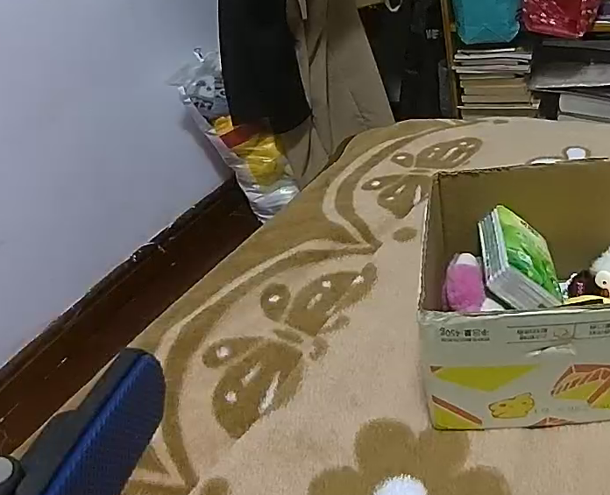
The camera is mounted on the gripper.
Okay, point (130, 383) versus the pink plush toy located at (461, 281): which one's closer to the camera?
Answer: point (130, 383)
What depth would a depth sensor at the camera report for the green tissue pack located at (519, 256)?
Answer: 12.7 inches
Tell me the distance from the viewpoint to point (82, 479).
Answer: 3.0 inches
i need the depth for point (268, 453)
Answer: 13.5 inches
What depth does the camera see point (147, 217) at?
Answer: 52.4 inches
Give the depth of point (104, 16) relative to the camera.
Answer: 43.2 inches
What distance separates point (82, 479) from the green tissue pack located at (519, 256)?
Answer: 11.9 inches
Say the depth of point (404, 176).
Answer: 24.9 inches
